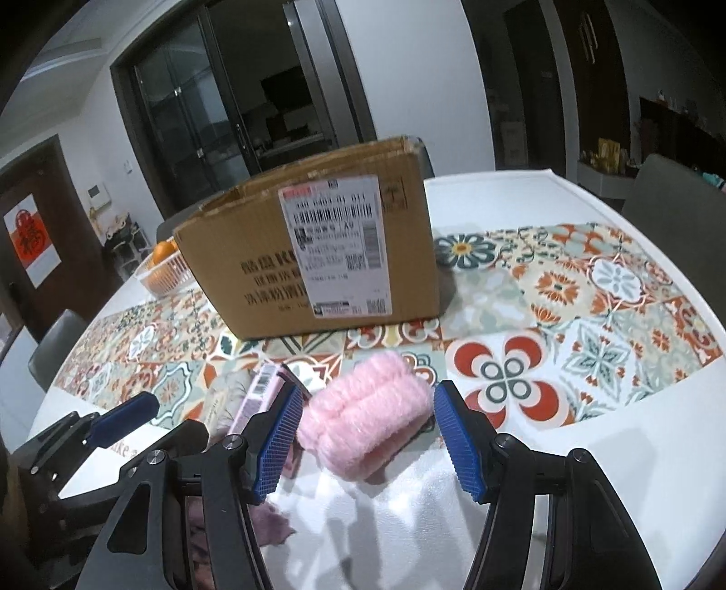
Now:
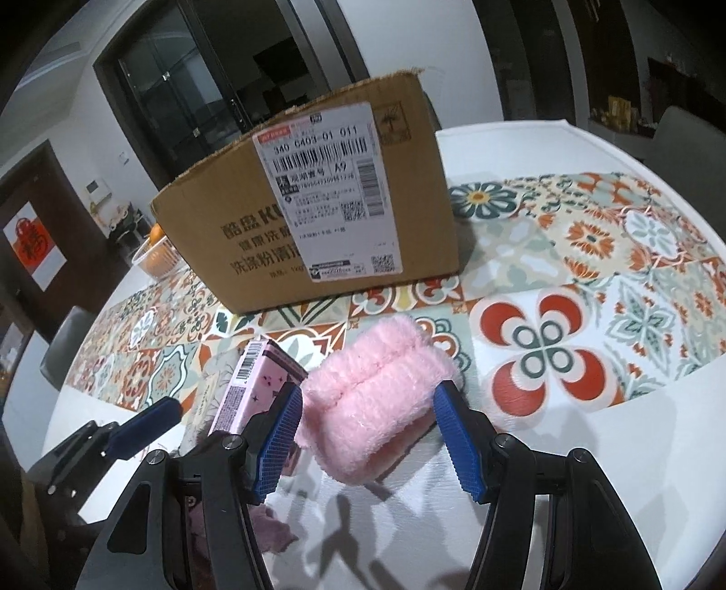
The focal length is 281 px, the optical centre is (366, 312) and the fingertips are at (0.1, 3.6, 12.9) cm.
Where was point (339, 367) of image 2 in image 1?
[342, 387]
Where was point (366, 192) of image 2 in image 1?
[368, 248]
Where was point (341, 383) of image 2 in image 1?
[344, 399]
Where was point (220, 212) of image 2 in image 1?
[241, 250]
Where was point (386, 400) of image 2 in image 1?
[378, 413]
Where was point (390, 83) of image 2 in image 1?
[396, 161]
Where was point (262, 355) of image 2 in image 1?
[276, 375]
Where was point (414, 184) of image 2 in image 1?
[407, 244]
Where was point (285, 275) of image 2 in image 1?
[292, 310]
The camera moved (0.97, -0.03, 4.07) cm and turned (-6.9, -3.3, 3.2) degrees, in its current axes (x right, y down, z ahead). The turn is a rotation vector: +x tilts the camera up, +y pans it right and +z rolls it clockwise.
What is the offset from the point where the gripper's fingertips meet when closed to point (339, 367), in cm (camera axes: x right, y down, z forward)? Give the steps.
Same point in image 1: (342, 387)
Lens distortion: small
Corrected for the turn = (342, 387) rotated by (6.9, 3.3, -3.2) degrees = (362, 352)
Parallax in x = 362 − 339 = 23 px
Pixels from centre = 362 − 366 = -4 px
Depth = (focal length × move right − pixels from centre × move ahead) / parallax = (281 × 0.97 − (-4) × 4.07) / 23 = (272.57 − (-16.28)) / 23 = 288.85 / 23 = 12.6 cm
Right of the camera = (x − centre x) × depth / focal length = (339 − 366) × 12.6 / 281 = -1.2 cm
Down from the camera = (y − centre y) × depth / focal length = (367 − 312) × 12.6 / 281 = 2.5 cm
Offset = (right, down, depth) − fingertips = (-1.2, 2.5, 12.6) − (0.1, 3.6, 12.9) = (-1.3, -1.1, -0.3) cm
Between the fingers? maybe
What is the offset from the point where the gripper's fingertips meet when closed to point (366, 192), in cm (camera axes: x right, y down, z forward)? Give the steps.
Same point in image 1: (368, 248)
Lens distortion: too large to triangulate
Depth ≈ 16.2 cm
Right of the camera ≈ 0.0 cm
Down from the camera ≈ -7.5 cm
Offset = (right, down, depth) − fingertips = (0.0, -7.5, 16.2) − (0.1, 3.6, 12.9) = (-0.1, -11.1, 3.3) cm
Between the fingers? no
